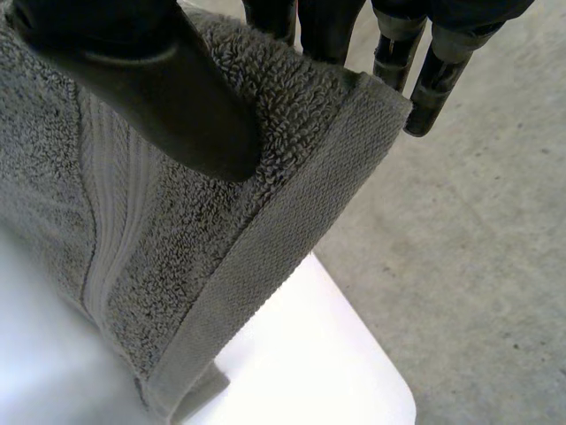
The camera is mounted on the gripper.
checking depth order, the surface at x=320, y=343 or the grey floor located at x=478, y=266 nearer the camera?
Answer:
The surface at x=320, y=343
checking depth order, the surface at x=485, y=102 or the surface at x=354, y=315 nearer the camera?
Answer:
The surface at x=485, y=102
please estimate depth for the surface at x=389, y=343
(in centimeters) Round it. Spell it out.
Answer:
Seventy centimetres
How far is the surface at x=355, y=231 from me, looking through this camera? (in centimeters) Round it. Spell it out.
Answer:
Seventy-two centimetres
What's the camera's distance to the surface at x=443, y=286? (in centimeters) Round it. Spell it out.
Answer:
Sixty-five centimetres
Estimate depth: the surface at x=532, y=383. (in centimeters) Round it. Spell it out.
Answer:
Sixty centimetres
